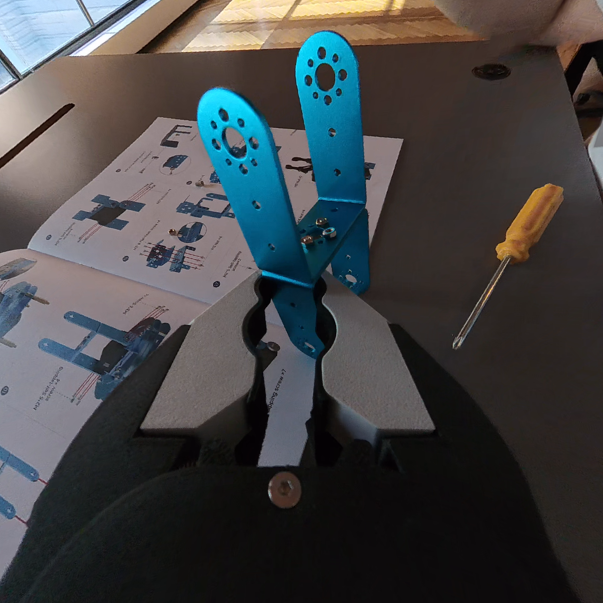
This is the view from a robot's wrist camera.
From the viewpoint of this photo, the blue bracket assembly located at (285, 192) is 8.6 cm away.
From the viewpoint of this photo, the yellow-handled screwdriver located at (501, 250) is 18.1 cm away.
From the viewpoint of this photo, the open instruction booklet located at (111, 235) is 23.7 cm away.
From the viewpoint of this photo, the counter located at (466, 149) is 24.5 cm away.
From the viewpoint of this photo, the spot at (477, 232) is 20.2 cm away.
From the viewpoint of this photo, the spot at (430, 338) is 16.8 cm away.
The spot at (172, 295) has a depth from the camera of 20.0 cm.
Seen from the camera, the spot at (183, 71) lies at a depth of 38.8 cm.
